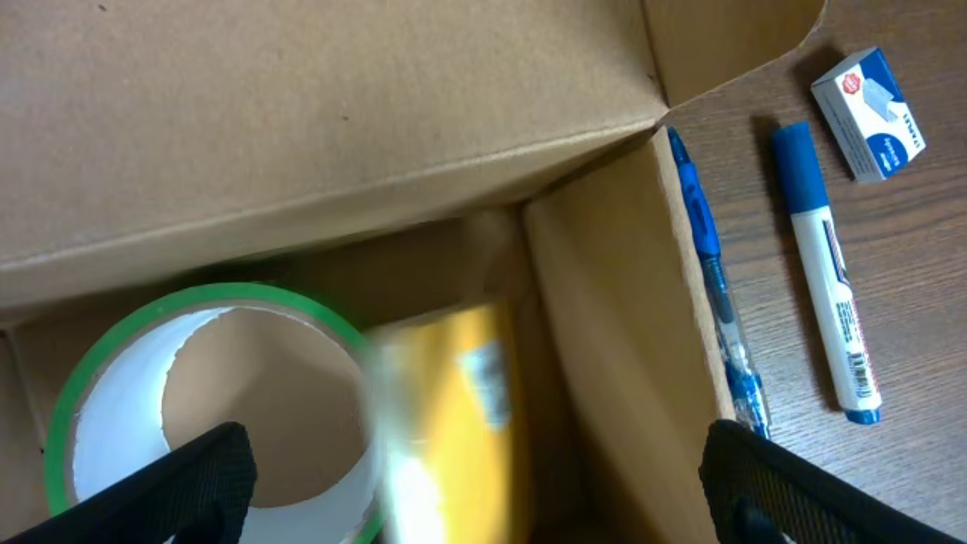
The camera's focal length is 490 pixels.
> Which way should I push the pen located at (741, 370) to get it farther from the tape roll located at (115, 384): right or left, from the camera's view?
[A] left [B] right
[B]
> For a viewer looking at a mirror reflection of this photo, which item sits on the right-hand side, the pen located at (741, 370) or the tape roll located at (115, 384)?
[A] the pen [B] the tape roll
[B]
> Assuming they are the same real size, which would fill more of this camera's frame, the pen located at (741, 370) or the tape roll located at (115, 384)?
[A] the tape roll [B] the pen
[A]
